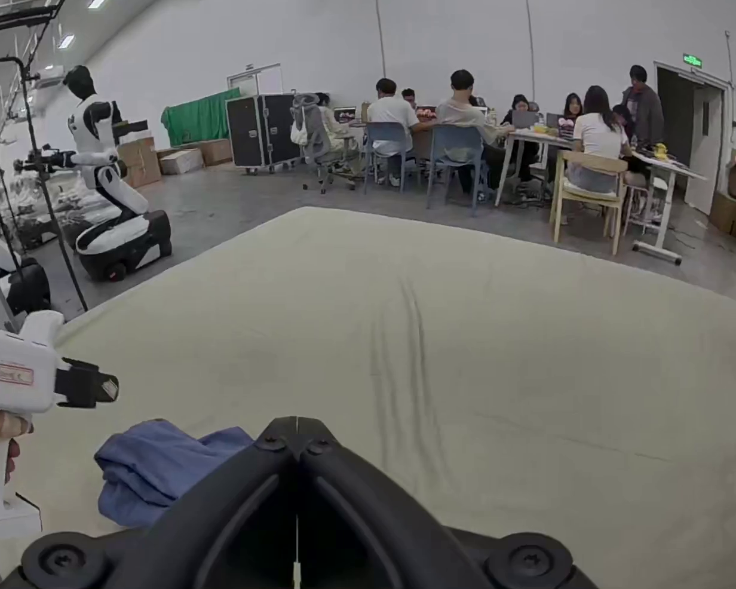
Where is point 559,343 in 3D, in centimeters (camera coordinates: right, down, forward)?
(40.0, 10.1, 64.2)

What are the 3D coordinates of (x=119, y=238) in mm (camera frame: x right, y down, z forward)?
(-1647, -374, 1833)

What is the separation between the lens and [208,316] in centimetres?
72.2

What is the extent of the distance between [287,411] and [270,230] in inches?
34.57

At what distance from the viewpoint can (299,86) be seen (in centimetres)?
586.6

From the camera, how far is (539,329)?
27.00 inches

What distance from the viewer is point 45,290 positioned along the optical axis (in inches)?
57.55

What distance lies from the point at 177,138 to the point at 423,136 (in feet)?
22.690

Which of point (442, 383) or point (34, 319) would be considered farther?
point (442, 383)

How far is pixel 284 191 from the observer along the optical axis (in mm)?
4008

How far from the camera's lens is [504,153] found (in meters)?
3.033

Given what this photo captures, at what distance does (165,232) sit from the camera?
2.159m

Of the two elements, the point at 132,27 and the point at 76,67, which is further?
the point at 132,27

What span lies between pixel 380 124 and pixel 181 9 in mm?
7304

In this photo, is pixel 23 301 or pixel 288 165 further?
pixel 288 165

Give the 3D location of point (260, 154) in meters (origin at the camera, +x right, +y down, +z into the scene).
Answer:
(-1.612, -2.190, 4.799)

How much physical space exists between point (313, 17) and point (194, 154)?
382.6cm

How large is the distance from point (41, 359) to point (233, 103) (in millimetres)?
5564

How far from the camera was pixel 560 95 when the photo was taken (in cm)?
405.8

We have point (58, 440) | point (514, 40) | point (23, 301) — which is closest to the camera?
point (58, 440)

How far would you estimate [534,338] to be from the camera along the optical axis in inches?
25.90

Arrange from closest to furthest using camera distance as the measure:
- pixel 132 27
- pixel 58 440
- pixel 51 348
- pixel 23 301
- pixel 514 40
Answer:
pixel 51 348 < pixel 58 440 < pixel 23 301 < pixel 514 40 < pixel 132 27

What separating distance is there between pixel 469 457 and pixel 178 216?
387.8 cm
